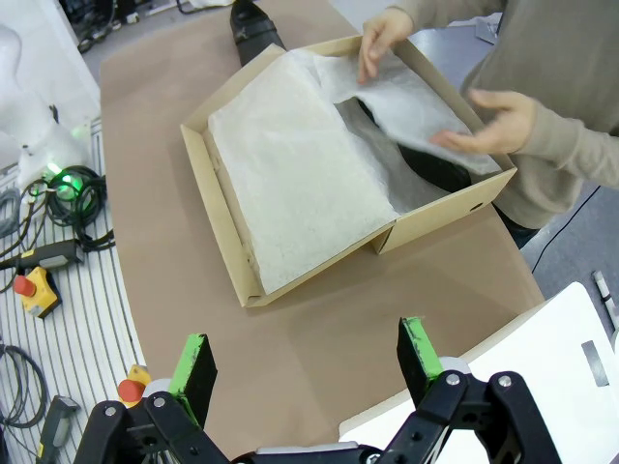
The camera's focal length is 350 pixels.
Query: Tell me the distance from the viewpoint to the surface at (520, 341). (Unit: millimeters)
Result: Somewhere near 316 millimeters.
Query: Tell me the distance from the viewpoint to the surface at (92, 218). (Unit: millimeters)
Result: Somewhere near 684 millimeters.
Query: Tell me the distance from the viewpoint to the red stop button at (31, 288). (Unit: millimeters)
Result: Somewhere near 543 millimeters.
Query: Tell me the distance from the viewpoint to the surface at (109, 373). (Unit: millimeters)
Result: Somewhere near 555 millimeters.
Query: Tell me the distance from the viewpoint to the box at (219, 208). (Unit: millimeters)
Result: Somewhere near 501 millimeters.
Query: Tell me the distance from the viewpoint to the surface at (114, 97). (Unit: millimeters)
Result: Somewhere near 637 millimeters.
